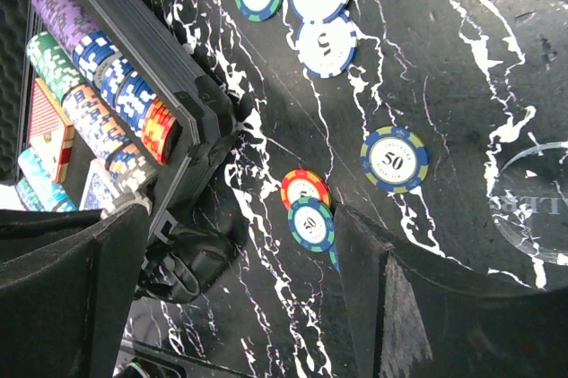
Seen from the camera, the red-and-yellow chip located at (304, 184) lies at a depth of 0.270 m.
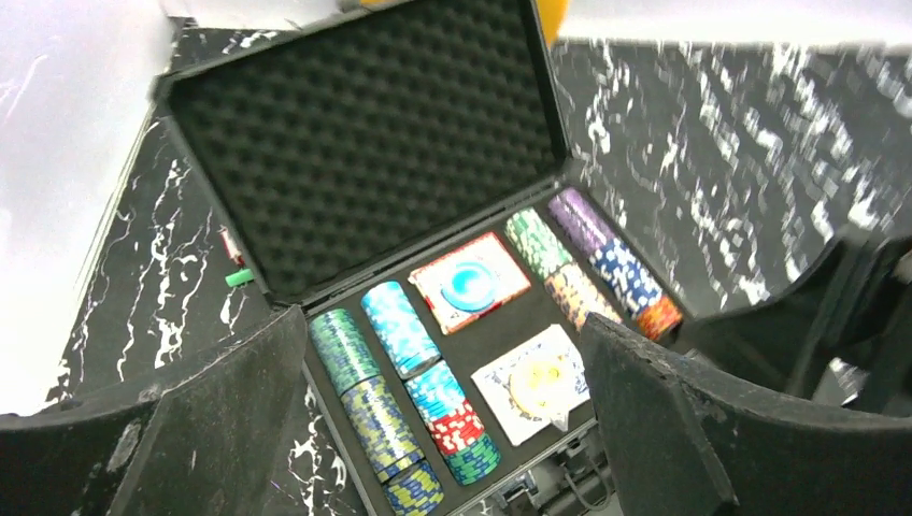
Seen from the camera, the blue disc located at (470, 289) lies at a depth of 0.418 m.
